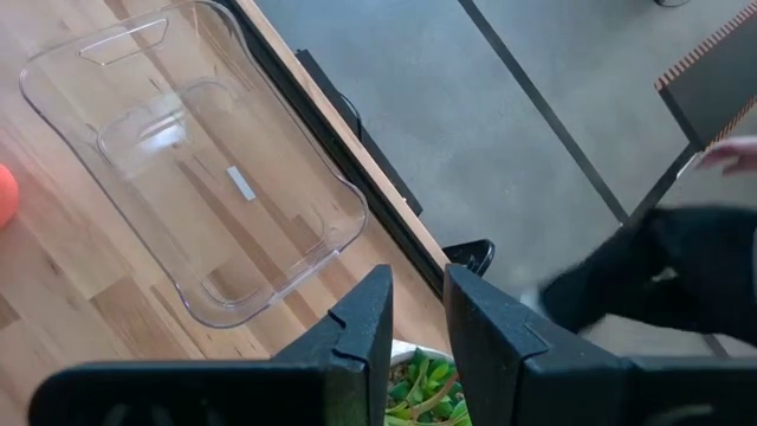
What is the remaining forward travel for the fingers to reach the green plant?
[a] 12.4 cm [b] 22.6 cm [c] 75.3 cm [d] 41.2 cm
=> a
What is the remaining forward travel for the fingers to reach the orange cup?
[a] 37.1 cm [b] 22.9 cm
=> b
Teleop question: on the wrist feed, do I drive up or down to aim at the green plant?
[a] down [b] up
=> a
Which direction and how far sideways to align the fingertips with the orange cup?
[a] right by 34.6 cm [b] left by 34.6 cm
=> b
